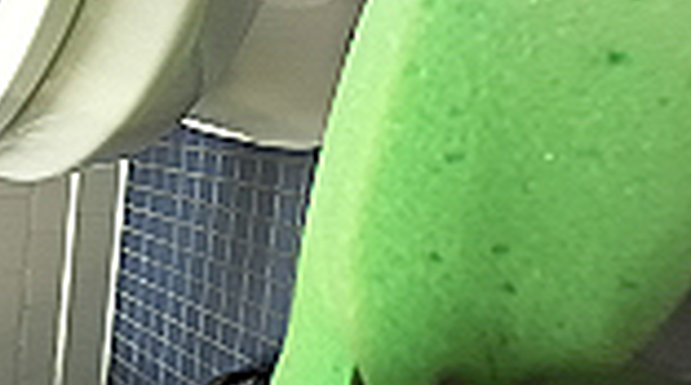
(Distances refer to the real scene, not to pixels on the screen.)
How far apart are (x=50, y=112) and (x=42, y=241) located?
731 millimetres

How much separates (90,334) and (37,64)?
90.8cm

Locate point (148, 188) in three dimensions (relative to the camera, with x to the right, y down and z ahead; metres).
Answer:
(-0.428, -0.010, 0.823)

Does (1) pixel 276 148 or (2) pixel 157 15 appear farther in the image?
(1) pixel 276 148

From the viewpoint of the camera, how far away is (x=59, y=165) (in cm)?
26.9

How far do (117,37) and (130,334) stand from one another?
0.862 meters

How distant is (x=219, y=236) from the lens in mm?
716

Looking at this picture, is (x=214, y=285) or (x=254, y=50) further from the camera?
(x=214, y=285)

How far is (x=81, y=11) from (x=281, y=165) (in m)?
0.471

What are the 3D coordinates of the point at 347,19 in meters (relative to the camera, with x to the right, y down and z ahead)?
(0.002, -0.195, 0.434)

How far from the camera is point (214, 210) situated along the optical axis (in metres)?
0.721

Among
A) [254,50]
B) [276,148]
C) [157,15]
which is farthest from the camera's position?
[276,148]

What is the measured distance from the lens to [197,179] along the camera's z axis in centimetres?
74.5

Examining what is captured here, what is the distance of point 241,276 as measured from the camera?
2.257 feet

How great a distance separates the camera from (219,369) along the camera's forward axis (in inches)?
28.39

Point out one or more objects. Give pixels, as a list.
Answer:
- sponge (524,179)

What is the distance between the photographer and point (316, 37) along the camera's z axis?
406 mm

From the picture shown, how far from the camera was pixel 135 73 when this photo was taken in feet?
0.691
